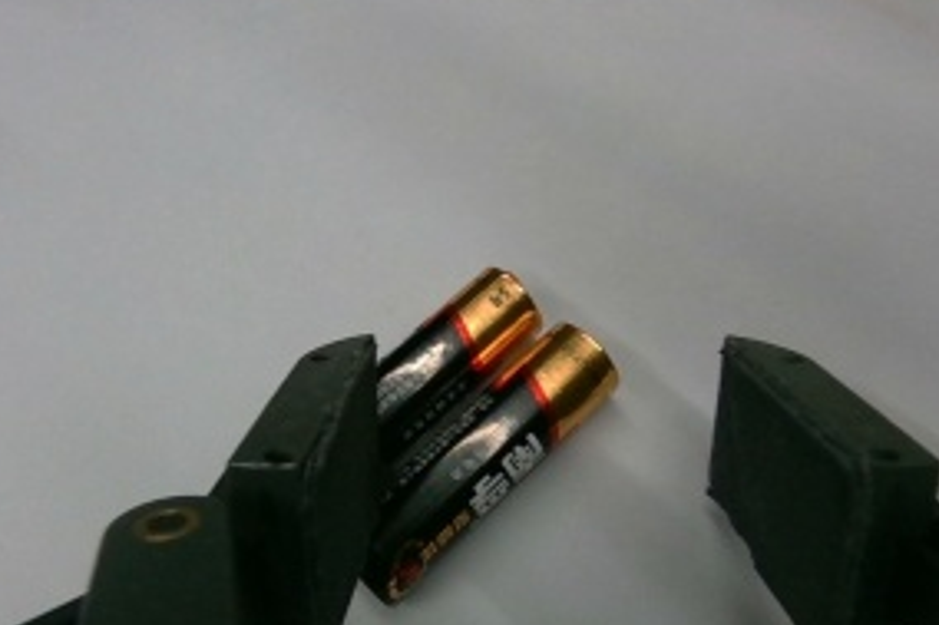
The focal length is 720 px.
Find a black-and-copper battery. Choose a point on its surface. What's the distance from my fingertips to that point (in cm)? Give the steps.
Where the fingertips would meet: at (544, 388), depth ~ 11.2 cm
Black-and-copper battery: at (543, 395), depth ~ 10.8 cm
Ahead = object depth - fingertip depth = 10.8 - 11.2 = -0.4 cm
Right of the fingertips ~ 0.0 cm
Down from the fingertips ~ 0.1 cm
Total distance = sqrt(ahead**2 + right**2 + down**2) = sqrt((-0.4)**2 + 0.0**2 + 0.1**2) = 0.4 cm
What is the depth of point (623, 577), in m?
0.10
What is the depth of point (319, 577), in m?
0.07
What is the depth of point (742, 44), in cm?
15.4
